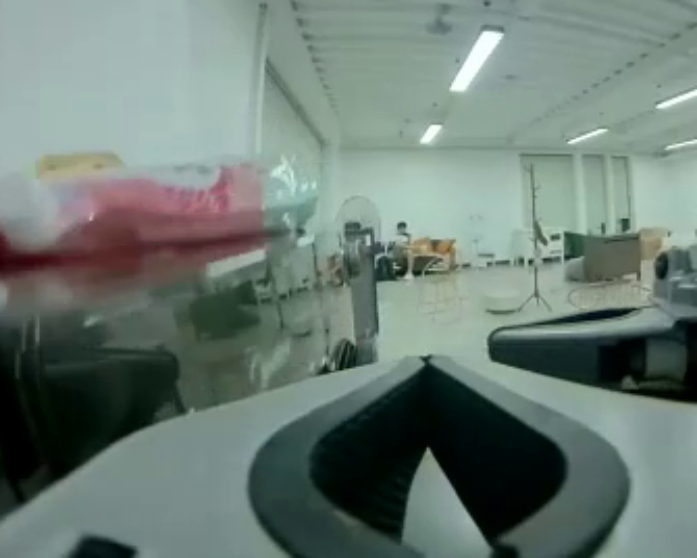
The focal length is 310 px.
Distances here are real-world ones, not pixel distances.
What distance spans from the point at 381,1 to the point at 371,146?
126.80 inches

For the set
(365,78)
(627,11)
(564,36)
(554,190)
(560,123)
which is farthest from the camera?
(554,190)

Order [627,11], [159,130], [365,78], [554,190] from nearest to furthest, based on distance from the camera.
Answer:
[159,130]
[627,11]
[365,78]
[554,190]

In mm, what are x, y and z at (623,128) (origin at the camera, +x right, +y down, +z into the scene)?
(4701, -2447, 3702)

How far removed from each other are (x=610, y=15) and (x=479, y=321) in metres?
3.201

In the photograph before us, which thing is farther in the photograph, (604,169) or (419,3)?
(604,169)

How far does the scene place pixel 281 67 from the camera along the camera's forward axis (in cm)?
254.2

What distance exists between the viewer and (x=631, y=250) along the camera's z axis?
3471 millimetres

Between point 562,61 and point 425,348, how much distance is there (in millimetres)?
3356

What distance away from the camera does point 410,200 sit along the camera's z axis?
207.52 inches

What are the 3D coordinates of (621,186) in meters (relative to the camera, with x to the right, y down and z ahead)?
(5.076, -1.546, 4.346)

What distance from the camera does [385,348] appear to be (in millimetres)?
2709

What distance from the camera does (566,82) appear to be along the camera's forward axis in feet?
9.220

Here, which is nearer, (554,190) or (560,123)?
(560,123)

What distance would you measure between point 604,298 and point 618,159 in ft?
10.971

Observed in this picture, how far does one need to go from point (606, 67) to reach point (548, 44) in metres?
1.015

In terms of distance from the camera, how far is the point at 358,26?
220.1 cm

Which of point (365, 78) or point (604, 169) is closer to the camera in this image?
point (365, 78)

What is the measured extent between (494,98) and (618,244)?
9.309 feet

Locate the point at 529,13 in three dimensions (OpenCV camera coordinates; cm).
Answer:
(129.0, -194.8, 154.4)

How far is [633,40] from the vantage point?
165.8cm

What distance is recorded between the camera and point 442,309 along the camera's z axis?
355.7cm

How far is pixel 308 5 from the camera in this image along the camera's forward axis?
1933 millimetres
